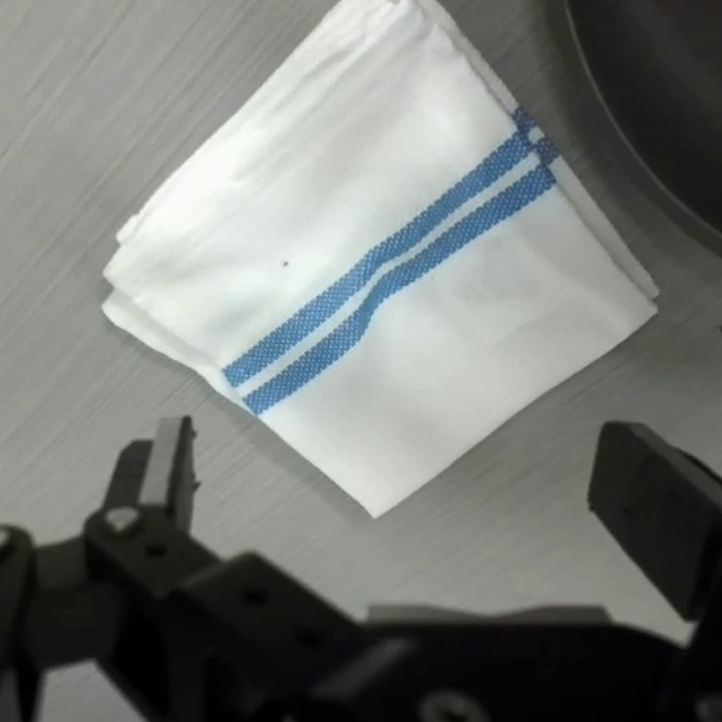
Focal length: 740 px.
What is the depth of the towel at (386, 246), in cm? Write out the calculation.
Actual span ≈ 15.6 cm
Edges: (214, 387), (536, 126)
Span in the image = √((536 − 214)² + (387 − 126)²) = 414 px
Depth = focal length × actual span ÷ span in the image = 740 × 15.6 ÷ 414 = 27.9 cm
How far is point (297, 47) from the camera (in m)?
0.24
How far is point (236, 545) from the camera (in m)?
0.36
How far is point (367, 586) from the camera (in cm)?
37.7
